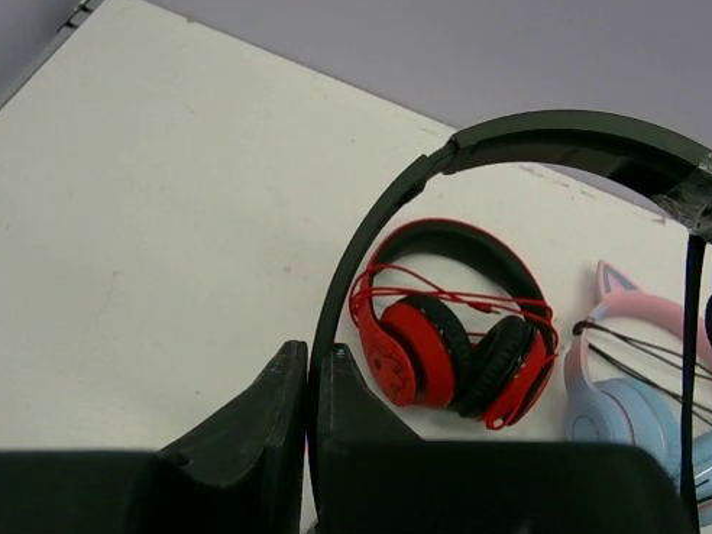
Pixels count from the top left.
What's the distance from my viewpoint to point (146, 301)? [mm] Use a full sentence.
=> Point (146, 301) lies at roughly 453 mm from the camera.
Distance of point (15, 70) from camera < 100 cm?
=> yes
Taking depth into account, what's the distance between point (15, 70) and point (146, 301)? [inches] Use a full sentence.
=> The segment joining point (15, 70) and point (146, 301) has a length of 12.4 in.
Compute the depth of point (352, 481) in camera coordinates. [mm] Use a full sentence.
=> From the lens, point (352, 481) is about 37 mm away.
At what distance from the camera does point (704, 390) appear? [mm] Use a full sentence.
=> The camera sees point (704, 390) at a depth of 525 mm.
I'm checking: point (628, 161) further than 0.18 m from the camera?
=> no
